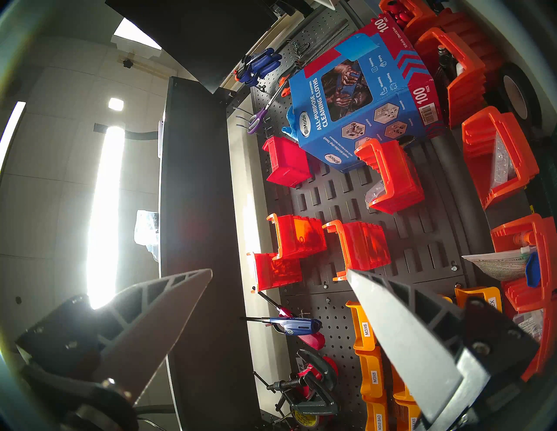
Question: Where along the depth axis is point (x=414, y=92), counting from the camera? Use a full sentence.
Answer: The picture puts point (x=414, y=92) at a depth of 273 mm.

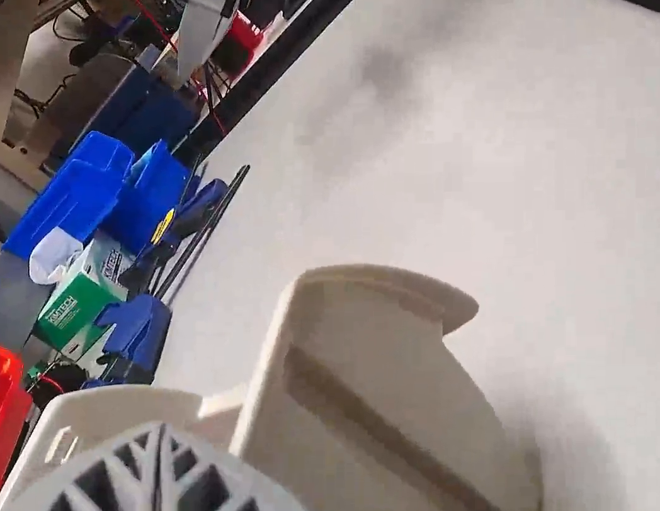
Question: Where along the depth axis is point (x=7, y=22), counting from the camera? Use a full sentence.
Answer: The picture puts point (x=7, y=22) at a depth of 937 mm.

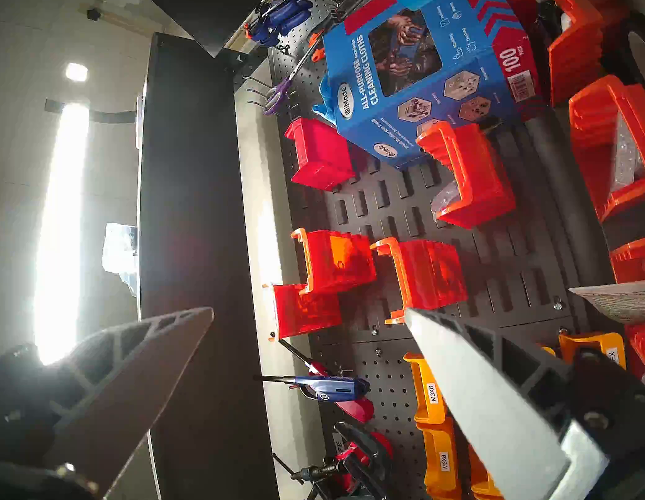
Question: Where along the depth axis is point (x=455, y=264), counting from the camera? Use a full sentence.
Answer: The picture puts point (x=455, y=264) at a depth of 438 mm.

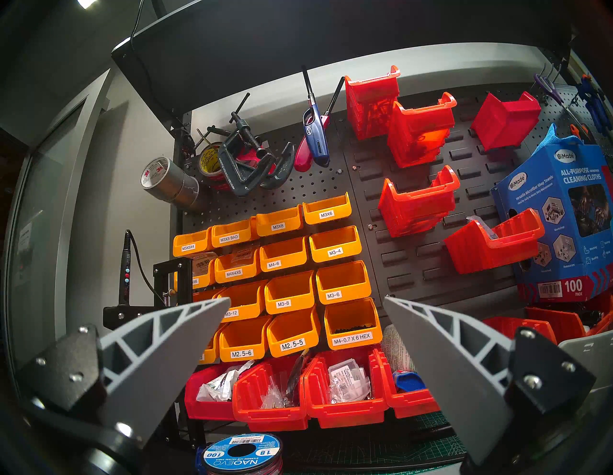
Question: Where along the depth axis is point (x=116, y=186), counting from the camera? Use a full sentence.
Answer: The picture puts point (x=116, y=186) at a depth of 892 mm.

